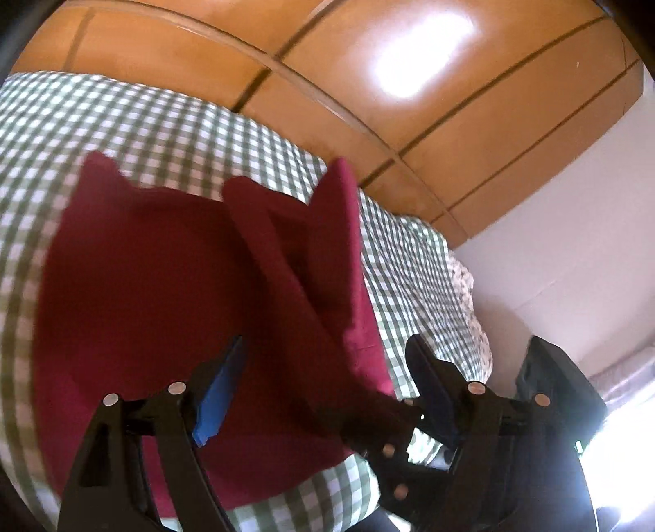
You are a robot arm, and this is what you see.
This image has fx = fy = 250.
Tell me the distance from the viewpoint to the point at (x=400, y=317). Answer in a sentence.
That's 0.410 m.
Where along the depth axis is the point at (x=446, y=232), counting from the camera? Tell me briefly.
Depth: 1.016 m.
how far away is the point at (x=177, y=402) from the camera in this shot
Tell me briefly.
Roughly 0.063 m.
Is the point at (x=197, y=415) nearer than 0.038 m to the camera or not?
No
